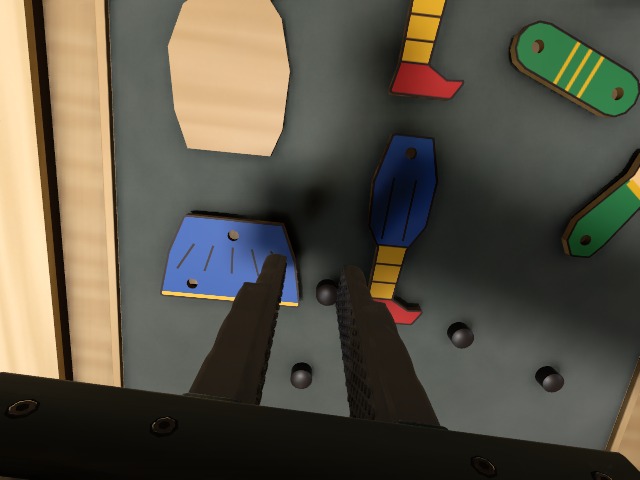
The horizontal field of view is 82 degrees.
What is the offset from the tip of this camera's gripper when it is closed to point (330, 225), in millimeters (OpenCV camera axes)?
(12, -32, 44)

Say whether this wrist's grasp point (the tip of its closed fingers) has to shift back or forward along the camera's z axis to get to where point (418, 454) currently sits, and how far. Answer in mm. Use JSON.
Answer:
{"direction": "back", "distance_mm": 139}

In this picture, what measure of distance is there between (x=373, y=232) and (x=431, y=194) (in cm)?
4.4

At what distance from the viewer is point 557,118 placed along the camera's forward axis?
234 millimetres

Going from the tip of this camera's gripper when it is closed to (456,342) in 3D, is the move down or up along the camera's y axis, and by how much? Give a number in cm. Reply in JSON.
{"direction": "down", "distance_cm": 5.1}

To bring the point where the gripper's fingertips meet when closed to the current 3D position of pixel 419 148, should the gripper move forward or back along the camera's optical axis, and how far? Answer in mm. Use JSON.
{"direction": "forward", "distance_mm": 20}

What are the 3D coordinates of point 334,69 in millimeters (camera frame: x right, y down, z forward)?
(9, -104, 225)

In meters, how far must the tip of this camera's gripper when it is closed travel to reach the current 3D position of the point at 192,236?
0.088

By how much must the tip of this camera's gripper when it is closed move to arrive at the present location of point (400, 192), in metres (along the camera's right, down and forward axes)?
(0.056, -0.053, 0.027)

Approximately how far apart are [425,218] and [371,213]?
0.116ft

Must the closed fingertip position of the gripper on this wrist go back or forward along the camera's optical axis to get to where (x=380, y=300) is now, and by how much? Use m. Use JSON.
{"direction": "forward", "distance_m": 0.046}

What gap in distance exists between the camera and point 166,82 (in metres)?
0.226

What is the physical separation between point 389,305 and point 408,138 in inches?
4.37

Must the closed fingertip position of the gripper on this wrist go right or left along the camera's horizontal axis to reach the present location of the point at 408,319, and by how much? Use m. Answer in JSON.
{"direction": "right", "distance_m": 0.066}

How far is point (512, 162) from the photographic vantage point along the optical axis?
241mm

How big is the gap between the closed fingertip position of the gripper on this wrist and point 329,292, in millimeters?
47

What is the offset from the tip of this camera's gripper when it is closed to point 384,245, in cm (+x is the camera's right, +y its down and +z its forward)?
(4.7, -1.9, 3.6)

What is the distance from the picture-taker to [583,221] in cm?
24.0

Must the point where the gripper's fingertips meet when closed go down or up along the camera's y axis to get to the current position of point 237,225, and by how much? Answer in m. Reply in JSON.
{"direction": "up", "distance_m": 0.032}

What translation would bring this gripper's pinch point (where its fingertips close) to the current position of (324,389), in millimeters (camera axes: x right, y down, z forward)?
(8, 93, 78)
